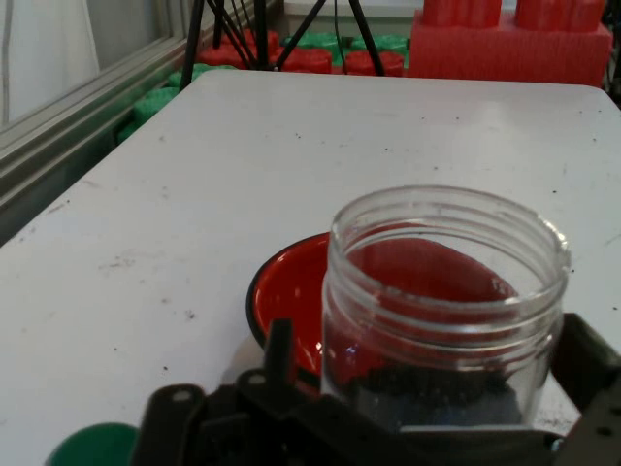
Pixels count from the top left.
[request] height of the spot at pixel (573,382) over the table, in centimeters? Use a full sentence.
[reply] The spot at pixel (573,382) is 13.9 cm above the table.
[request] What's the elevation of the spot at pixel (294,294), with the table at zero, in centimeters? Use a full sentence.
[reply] The spot at pixel (294,294) is 3.4 cm above the table.
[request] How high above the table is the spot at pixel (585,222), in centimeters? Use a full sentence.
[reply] The spot at pixel (585,222) is 0.0 cm above the table.
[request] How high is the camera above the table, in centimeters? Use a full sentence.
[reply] The camera is 25.8 cm above the table.
